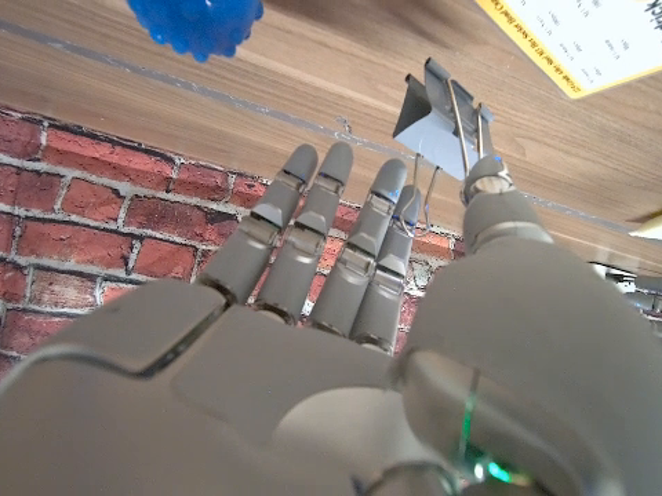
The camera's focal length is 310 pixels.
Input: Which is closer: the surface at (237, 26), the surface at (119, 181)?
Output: surface at (237, 26)
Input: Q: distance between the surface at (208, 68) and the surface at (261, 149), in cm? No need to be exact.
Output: 16
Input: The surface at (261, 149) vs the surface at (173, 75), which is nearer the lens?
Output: surface at (173, 75)
